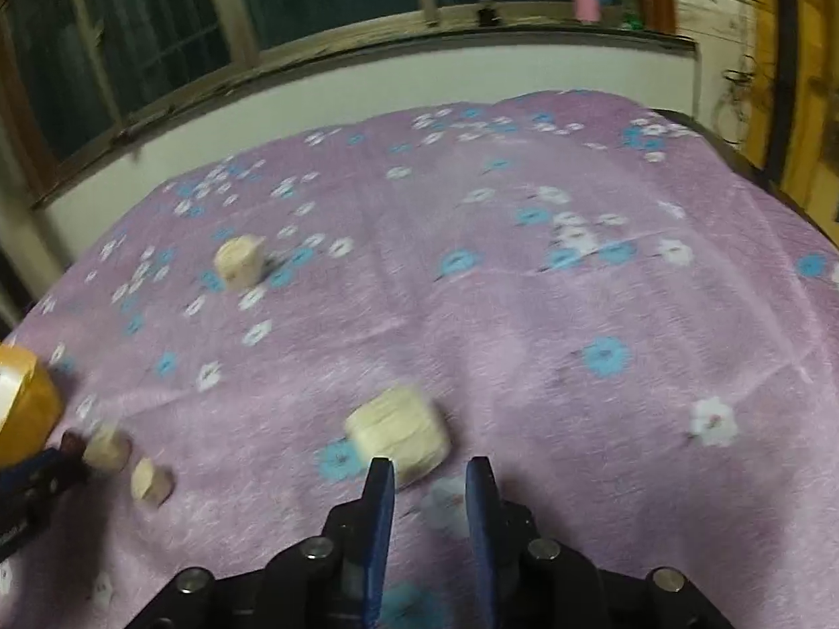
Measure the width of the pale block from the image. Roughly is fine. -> Approximately 3cm.
